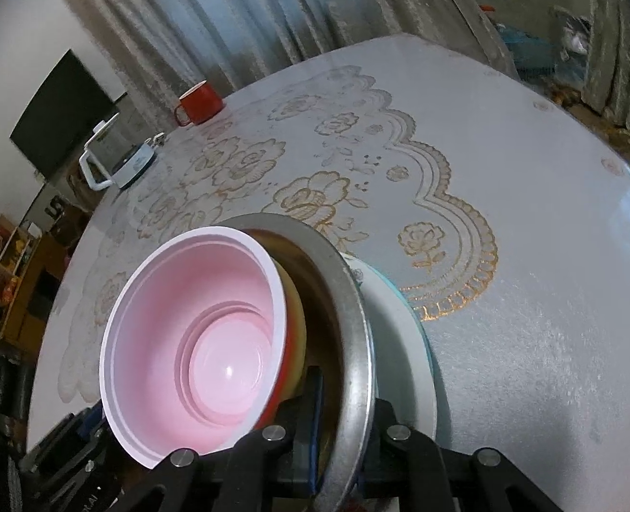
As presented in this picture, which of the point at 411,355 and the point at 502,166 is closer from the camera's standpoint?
the point at 411,355

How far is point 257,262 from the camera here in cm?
12.2

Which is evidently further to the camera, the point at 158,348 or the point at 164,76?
the point at 164,76

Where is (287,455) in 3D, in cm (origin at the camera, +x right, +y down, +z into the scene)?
(-0.8, 5.4, 6.7)

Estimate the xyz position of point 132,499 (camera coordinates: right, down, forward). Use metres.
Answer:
(-0.046, 0.055, 0.042)

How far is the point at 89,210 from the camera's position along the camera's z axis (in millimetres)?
1967

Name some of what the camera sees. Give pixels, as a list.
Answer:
- dark TV (62, 111)

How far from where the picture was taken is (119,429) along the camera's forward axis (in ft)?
0.329

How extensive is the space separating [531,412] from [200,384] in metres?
0.179

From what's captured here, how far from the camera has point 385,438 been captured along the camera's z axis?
6.8 cm

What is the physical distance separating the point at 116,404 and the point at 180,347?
52mm

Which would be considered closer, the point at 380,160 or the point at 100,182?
the point at 380,160

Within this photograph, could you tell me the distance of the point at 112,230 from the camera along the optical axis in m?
0.489

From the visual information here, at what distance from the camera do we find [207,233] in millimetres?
135

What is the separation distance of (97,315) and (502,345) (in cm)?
45.9

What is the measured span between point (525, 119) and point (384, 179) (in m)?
0.179

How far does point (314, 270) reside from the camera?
11.7 centimetres

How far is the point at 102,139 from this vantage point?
0.528m
